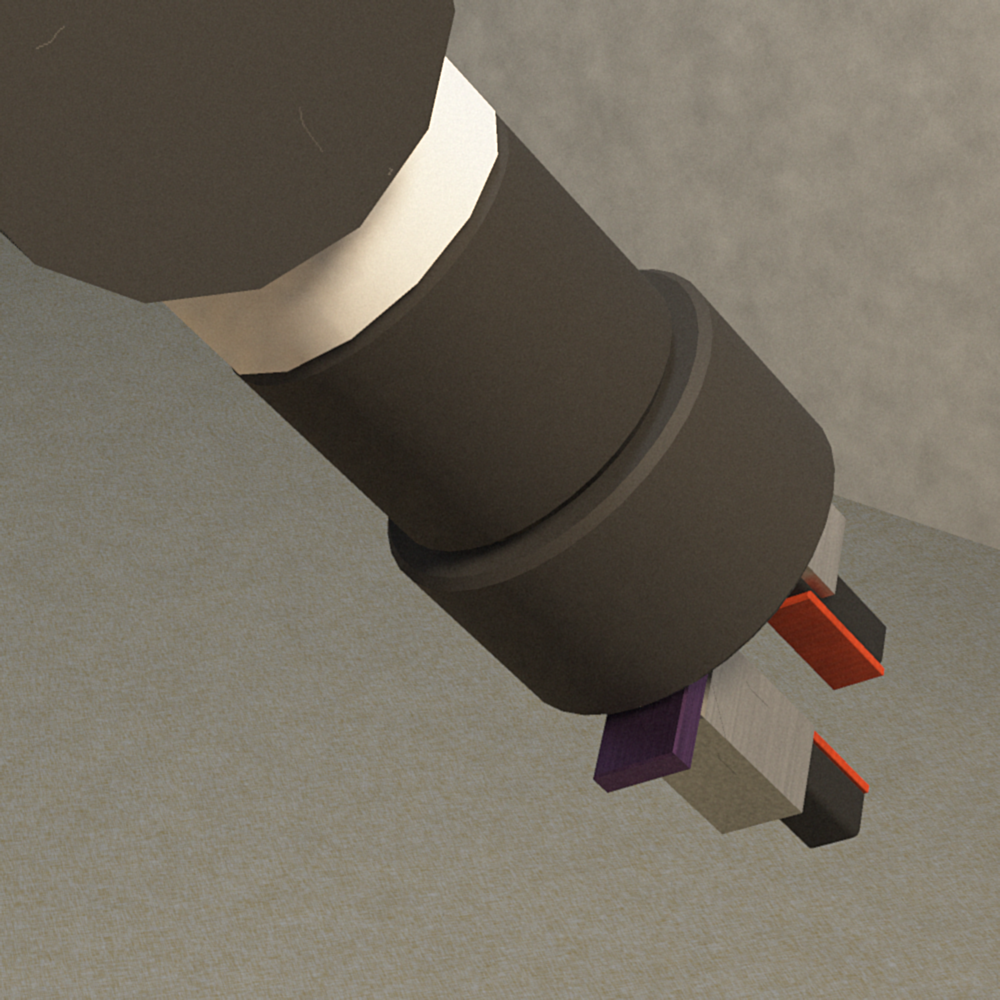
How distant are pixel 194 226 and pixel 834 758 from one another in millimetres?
206

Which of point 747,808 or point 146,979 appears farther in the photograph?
point 146,979

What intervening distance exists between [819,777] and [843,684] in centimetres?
4.5

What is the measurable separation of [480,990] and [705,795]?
160.4 centimetres

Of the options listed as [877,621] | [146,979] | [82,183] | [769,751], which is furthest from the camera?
[146,979]

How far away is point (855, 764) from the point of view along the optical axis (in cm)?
249.1

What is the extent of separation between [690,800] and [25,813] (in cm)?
188.0

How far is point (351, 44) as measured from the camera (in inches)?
16.96

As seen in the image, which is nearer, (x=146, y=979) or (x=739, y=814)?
(x=739, y=814)

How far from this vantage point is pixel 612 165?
322.9 centimetres

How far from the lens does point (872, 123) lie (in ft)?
9.689

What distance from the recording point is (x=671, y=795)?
2.421 metres

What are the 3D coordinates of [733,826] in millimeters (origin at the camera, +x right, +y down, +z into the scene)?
(49, 69, 545)

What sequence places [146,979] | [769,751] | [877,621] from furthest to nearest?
[146,979] > [877,621] > [769,751]

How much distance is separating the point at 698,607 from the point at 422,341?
81 millimetres

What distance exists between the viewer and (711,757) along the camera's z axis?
0.528m

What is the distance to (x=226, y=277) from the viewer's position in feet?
1.429

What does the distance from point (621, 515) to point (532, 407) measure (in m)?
0.028

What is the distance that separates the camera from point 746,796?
53.6cm

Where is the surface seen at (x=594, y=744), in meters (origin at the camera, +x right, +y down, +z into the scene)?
(0.092, 0.238, 2.510)

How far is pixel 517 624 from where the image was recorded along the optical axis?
1.667 feet

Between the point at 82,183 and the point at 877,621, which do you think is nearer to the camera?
the point at 82,183

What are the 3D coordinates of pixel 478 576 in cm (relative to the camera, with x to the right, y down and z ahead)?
(-0.4, 1.5, 50.2)
